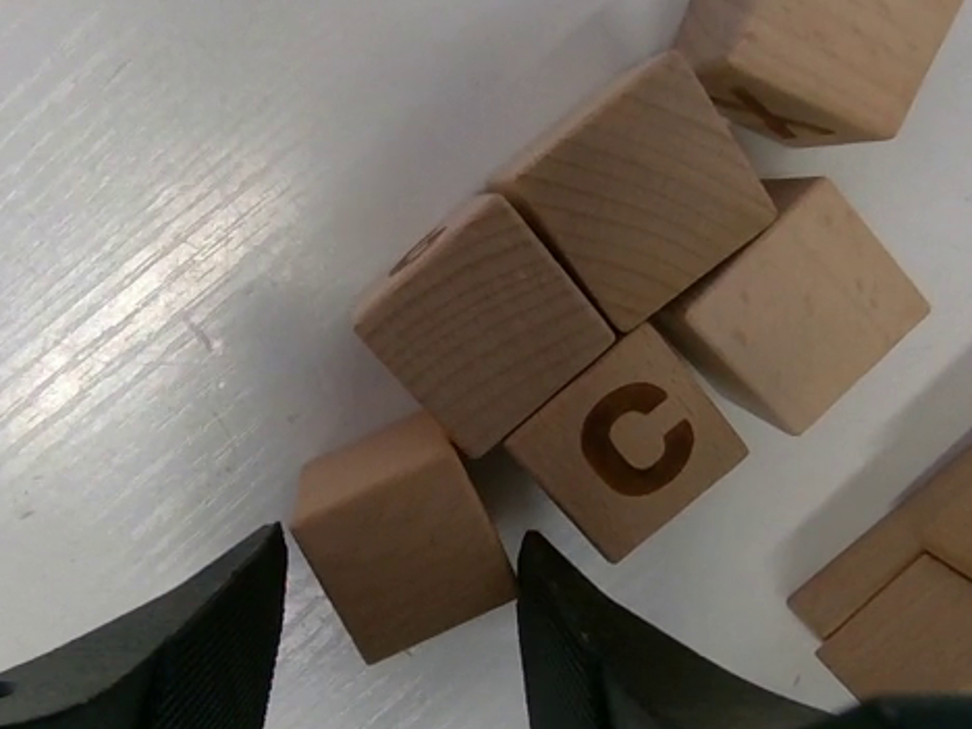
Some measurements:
[request] If you cut out the plain top cube at pixel <480, 320> and the plain light-tan wooden cube at pixel <813, 304> and pasted them in a row reversing their left-to-right order, which would be leftmost, the plain top cube at pixel <480, 320> or the plain light-tan wooden cube at pixel <813, 304>?
[reply] The plain light-tan wooden cube.
[request] If the plain top cube at pixel <480, 320> were moved halfway toward the plain light-tan wooden cube at pixel <813, 304>, would it then be left of the plain light-tan wooden cube at pixel <813, 304> in the camera's view?
[reply] Yes.
